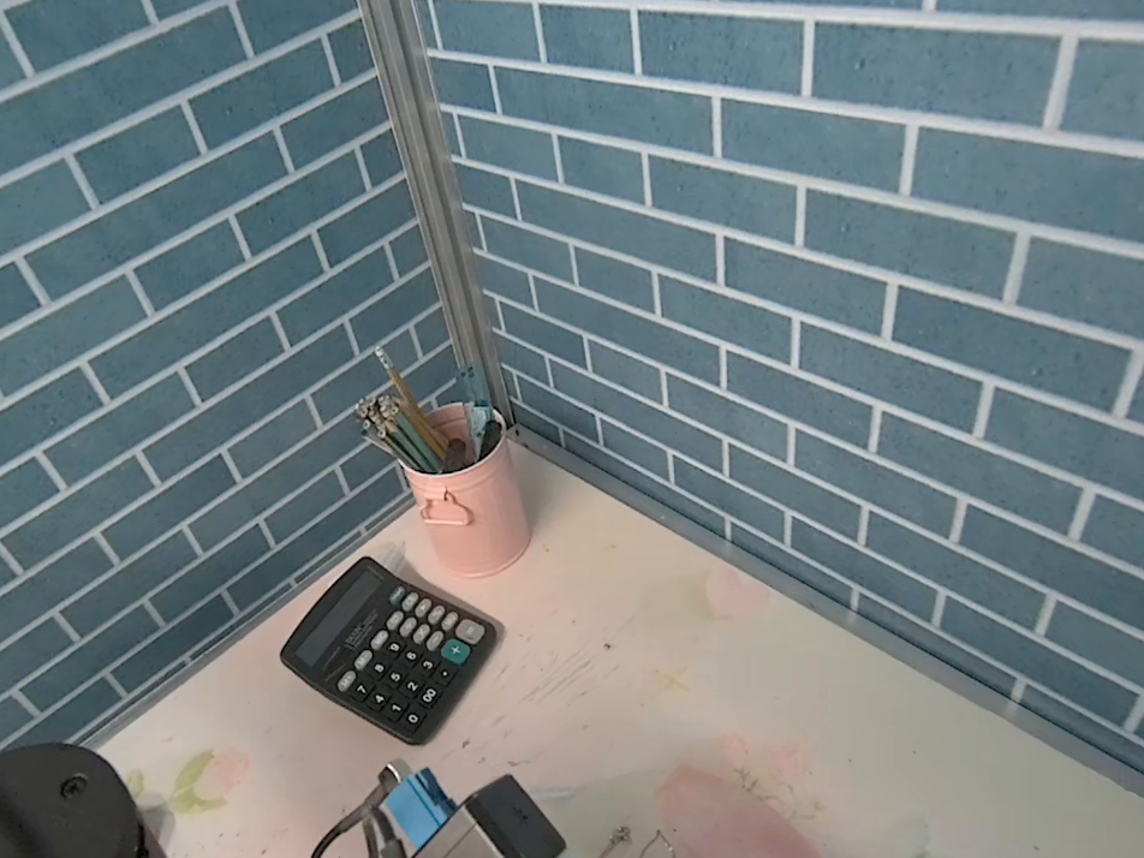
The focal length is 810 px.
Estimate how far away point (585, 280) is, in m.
0.674
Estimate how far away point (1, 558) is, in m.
0.647
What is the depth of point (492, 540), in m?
0.707
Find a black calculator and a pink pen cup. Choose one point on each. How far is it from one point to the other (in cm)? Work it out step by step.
Black calculator: at (389, 649), depth ≈ 67.0 cm
Pink pen cup: at (470, 504), depth ≈ 67.5 cm
Gap across the image ≈ 13.1 cm
Depth gap = 67.5 - 67.0 = 0.5 cm
Total distance = sqrt(gap across the image^2 + depth gap^2) = sqrt(13.1^2 + 0.5^2) = 13.1 cm
